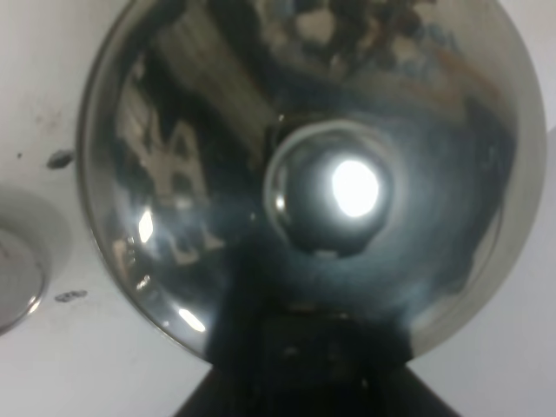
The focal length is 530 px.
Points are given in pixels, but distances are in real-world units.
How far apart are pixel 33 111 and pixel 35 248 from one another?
73mm

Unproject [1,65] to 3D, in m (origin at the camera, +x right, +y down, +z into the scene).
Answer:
(-0.091, -0.047, 0.175)

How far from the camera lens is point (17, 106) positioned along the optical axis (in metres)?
0.188

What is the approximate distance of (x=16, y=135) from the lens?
0.646 ft

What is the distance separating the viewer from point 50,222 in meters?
0.233

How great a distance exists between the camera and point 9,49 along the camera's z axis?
0.562 feet

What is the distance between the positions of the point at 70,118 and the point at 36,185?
1.43 inches

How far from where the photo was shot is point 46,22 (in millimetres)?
170

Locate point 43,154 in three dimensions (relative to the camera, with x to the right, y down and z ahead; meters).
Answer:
(-0.092, -0.022, 0.208)

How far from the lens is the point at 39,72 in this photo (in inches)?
7.16

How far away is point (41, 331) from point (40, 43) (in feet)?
0.590

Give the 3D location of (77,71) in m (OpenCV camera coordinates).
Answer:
(-0.071, -0.048, 0.188)

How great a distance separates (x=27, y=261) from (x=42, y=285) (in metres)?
0.025

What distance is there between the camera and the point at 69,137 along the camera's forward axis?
8.15 inches

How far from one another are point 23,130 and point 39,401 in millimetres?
229

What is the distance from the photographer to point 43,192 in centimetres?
22.0

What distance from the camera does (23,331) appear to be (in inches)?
11.41
